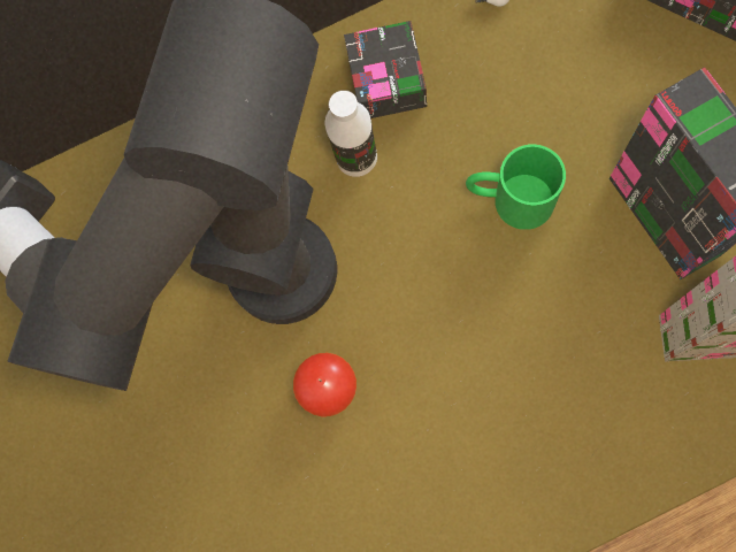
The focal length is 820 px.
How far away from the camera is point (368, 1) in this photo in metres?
1.646

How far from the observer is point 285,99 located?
500mm

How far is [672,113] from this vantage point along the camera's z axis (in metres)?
0.761

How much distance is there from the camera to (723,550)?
1.698m

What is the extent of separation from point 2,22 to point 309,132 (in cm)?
57.8

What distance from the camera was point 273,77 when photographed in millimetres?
493

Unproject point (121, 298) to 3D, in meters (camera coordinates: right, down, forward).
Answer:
(-0.188, 0.017, 0.625)

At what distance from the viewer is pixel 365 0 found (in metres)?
1.637

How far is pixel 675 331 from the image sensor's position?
0.871 m

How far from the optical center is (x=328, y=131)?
2.985ft

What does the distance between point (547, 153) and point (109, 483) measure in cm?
62.1

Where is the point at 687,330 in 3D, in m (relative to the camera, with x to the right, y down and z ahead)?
(0.325, 0.056, 0.832)

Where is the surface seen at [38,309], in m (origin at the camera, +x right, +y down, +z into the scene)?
(-0.267, 0.027, 0.664)

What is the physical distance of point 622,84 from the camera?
39.60 inches

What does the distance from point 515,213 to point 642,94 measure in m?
0.238

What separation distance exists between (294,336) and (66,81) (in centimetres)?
77.9
